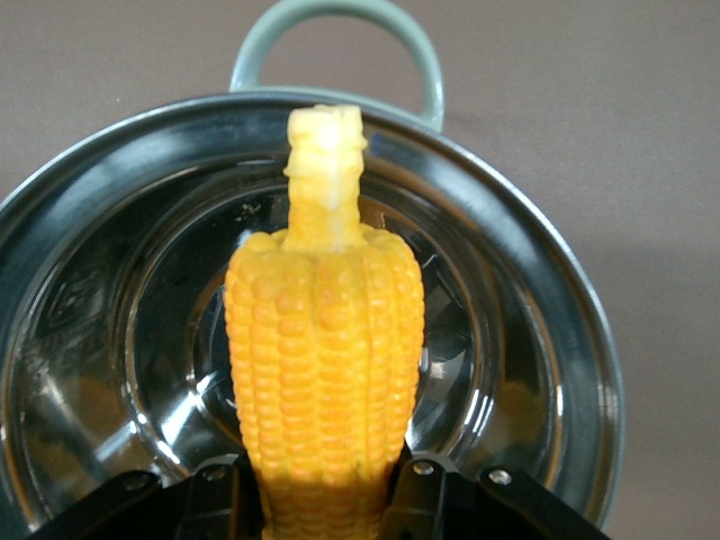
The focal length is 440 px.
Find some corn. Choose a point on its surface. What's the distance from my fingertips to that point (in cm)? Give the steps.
Where the fingertips would meet: pixel (334, 430), depth ≈ 16.4 cm
Corn: pixel (323, 291), depth ≈ 9.8 cm
Forward = object depth − fingertip depth = 9.8 − 16.4 = -6.6 cm
Right of the fingertips ≈ 0.2 cm
Down from the fingertips ≈ -5.5 cm
Distance = √(forward² + right² + down²) = √((-6.6)² + 0.2² + (-5.5)²) = 8.6 cm
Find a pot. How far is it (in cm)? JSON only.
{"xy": [120, 233], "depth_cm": 16.6}
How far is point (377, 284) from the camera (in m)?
0.101
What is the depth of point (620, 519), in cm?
30.3
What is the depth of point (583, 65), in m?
0.252
